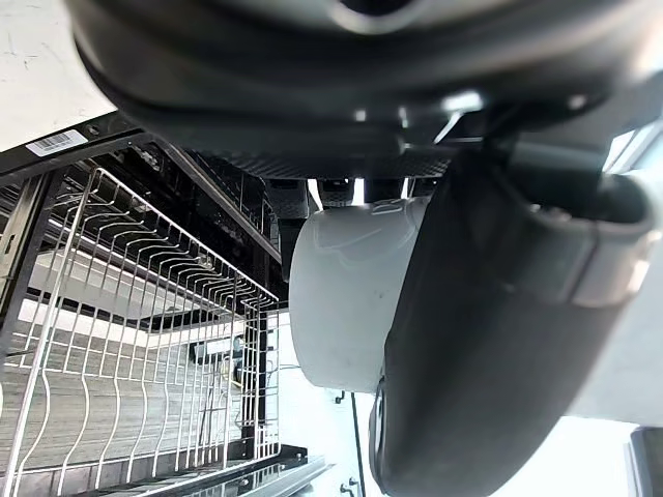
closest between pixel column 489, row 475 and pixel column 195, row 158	Pixel column 489, row 475
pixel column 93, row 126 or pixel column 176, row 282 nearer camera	Pixel column 93, row 126
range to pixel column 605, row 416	2.9 inches
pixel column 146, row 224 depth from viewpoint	16.9 inches
